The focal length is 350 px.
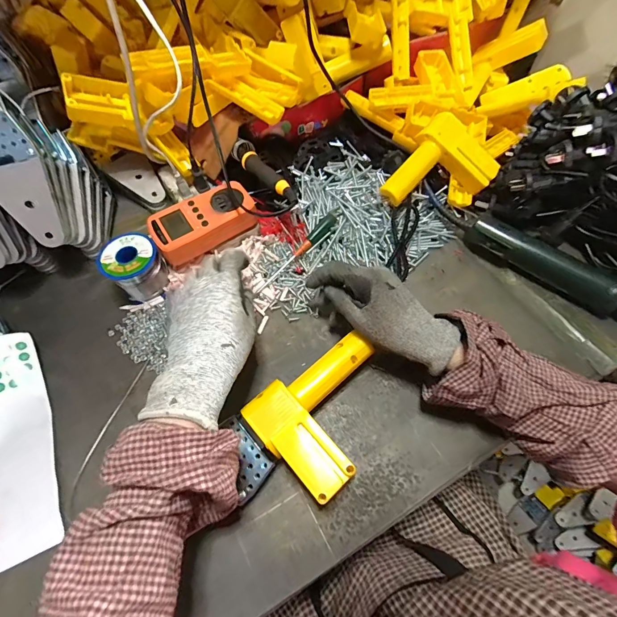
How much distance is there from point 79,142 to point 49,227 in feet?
0.466

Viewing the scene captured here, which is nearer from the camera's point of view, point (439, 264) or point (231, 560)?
point (231, 560)

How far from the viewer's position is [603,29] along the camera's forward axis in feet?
1.818

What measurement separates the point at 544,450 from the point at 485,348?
0.383 ft

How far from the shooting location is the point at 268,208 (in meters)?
0.508

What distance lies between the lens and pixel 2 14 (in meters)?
0.481

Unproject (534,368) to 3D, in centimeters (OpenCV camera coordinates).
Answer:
(20.8, 5.5, 32.3)

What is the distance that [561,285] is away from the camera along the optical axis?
16.89 inches

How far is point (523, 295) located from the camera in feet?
1.435

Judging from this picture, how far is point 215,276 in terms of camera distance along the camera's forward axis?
12.86 inches

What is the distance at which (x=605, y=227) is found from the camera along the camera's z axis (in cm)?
43.5

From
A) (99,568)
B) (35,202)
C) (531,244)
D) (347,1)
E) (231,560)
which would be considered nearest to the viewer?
(99,568)

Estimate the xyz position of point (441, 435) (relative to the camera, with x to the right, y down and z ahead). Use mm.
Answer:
(137, 130, 360)

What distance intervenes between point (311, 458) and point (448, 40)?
0.624 metres

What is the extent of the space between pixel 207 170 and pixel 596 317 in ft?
1.761

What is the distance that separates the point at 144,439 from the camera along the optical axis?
0.227m

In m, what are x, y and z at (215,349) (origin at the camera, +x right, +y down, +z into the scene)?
(-0.076, 0.034, 0.287)

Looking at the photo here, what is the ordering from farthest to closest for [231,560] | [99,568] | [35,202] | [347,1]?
[347,1]
[35,202]
[231,560]
[99,568]

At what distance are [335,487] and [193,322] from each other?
184 millimetres

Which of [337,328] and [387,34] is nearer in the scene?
[337,328]

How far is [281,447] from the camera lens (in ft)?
1.020

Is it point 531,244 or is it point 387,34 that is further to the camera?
point 387,34

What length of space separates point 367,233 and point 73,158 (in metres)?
0.386
